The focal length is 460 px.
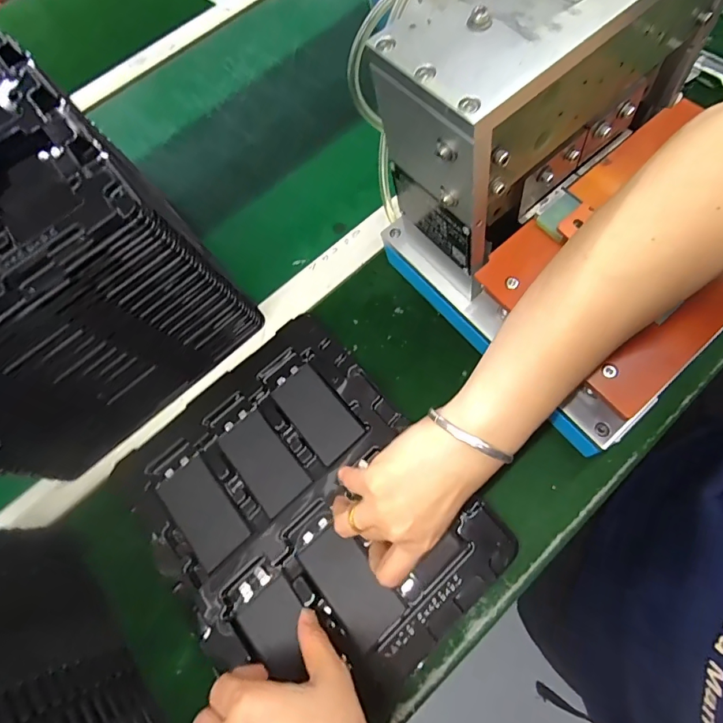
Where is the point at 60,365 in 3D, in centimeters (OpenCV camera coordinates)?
(-20.4, 0.0, 34.6)

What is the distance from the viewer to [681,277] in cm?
22.1

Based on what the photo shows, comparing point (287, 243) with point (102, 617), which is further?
point (287, 243)

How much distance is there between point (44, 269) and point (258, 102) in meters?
0.396

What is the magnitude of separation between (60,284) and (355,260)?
0.811 ft

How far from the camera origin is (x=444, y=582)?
34.7cm

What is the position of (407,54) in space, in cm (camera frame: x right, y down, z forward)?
(2.3, -15.1, 20.9)

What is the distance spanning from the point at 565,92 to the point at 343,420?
0.961 feet

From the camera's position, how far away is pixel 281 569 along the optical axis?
38.3 cm

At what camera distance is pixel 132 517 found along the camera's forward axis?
41.5 cm

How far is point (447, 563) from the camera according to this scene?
13.73 inches

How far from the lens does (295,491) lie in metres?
0.397

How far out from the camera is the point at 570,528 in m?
0.356

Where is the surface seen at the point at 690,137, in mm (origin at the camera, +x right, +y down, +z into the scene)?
(176, -120, 215)

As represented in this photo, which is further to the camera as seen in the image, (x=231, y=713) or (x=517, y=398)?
(x=231, y=713)

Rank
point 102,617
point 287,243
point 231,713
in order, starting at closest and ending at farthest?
point 231,713 → point 102,617 → point 287,243

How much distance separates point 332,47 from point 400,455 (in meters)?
0.522

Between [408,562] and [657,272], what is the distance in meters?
0.232

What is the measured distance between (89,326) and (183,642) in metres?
0.249

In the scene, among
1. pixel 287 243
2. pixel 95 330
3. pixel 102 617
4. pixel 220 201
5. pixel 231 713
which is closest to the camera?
pixel 231 713

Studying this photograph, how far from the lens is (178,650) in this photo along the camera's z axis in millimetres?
391

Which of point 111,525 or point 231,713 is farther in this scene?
point 111,525

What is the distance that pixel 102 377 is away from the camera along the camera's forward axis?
37.6 cm
